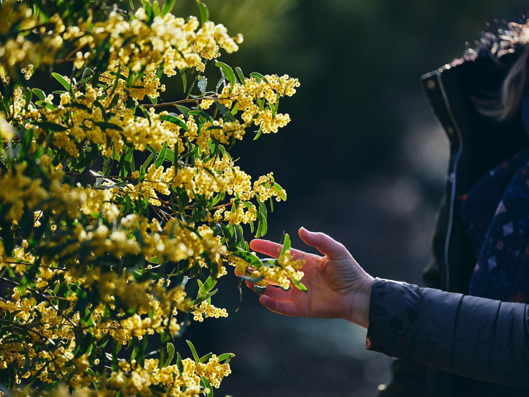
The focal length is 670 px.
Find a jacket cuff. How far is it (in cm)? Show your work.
Pixel: (393, 318)
Edges: (391, 355), (395, 281)
Apparent span = √((395 − 391)² + (355 − 281)²) = 74 px
Physical span ≈ 10.5 cm
Depth = focal length × physical span / apparent span = 670 × 10.5 / 74 = 95.1 cm
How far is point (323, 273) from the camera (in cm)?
97.7
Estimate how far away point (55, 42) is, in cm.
62.4
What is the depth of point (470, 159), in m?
1.346
